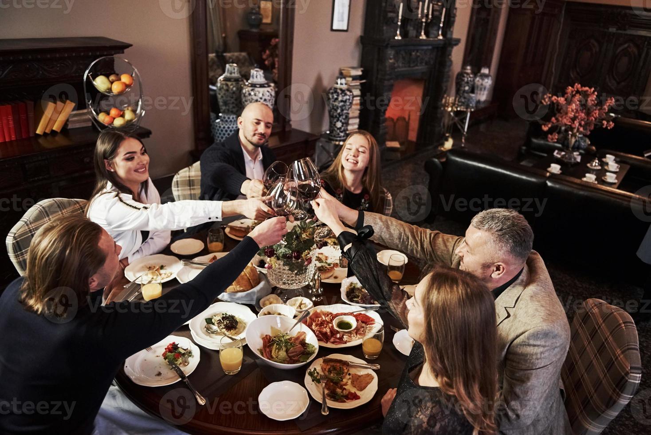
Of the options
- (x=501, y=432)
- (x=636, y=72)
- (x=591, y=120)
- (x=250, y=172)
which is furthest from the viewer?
(x=636, y=72)

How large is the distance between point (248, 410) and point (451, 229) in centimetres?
344

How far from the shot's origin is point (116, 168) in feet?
7.29

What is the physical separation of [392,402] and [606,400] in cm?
70

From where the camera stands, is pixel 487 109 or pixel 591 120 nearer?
pixel 591 120

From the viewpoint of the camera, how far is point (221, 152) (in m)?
2.81

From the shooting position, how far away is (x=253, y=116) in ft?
9.20

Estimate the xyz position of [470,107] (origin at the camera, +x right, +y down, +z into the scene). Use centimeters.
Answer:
(210, -159, 698)

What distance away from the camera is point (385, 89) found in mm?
5559

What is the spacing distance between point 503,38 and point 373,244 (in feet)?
25.2

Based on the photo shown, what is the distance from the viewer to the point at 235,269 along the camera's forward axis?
1562 mm

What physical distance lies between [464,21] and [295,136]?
13.2 ft

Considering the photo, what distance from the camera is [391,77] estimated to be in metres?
5.60

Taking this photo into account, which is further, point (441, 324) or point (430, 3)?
point (430, 3)

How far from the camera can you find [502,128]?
8.45 m

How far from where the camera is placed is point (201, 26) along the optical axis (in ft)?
12.5

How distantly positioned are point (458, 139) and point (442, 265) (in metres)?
6.36

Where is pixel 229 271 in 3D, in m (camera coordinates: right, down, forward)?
(-0.31, 0.17, 1.55)

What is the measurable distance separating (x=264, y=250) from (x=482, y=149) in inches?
232

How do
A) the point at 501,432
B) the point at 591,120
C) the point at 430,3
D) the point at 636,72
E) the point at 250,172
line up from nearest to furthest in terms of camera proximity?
the point at 501,432 → the point at 250,172 → the point at 591,120 → the point at 430,3 → the point at 636,72

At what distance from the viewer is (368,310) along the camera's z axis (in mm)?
1869

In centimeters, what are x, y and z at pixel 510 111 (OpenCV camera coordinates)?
(342, -196, 893)

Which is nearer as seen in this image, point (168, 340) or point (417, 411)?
point (417, 411)
